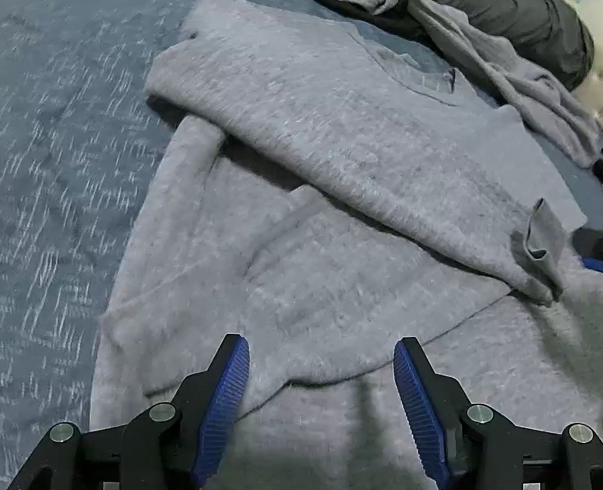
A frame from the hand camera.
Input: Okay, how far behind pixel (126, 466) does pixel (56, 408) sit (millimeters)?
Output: 46
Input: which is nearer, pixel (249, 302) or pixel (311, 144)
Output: pixel (249, 302)
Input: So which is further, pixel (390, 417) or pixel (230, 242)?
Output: pixel (230, 242)
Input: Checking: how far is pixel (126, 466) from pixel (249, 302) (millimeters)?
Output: 103
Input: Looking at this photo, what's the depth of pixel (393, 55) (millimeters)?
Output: 395
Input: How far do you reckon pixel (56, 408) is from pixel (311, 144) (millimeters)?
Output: 195
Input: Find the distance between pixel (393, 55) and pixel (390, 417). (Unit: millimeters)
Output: 408
